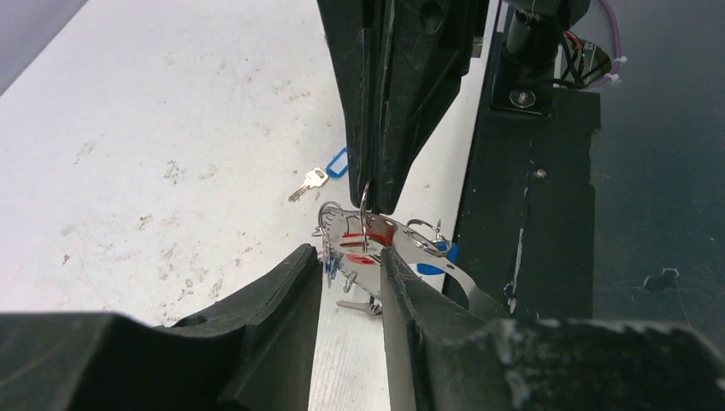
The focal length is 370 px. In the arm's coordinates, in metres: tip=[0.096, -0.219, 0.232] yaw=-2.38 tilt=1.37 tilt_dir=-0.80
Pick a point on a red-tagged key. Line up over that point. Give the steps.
Red-tagged key: pixel (360, 244)
Spot straight below the gripper: (375, 339)
Gap right in the image ≈ 0.003 m
Gap up in the image ≈ 0.013 m
Image right, in the arm's axes = (cos(yaw), sin(yaw)) = (cos(-2.38), sin(-2.38)) = (-0.724, -0.690)
Image up, in the arm's axes = (-sin(yaw), cos(yaw)) = (0.690, -0.724)
Move = gap right × image right + gap up × image up = 0.003 × (-0.724, -0.690) + 0.013 × (0.690, -0.724) = (0.007, -0.011) m
Goal = tip + move = (0.096, -0.219) + (0.007, -0.011) = (0.103, -0.230) m
Distance to move = √(0.007² + (-0.011)²) = 0.013 m
Already lined up (within 0.02 m)? 0.013 < 0.02, so yes
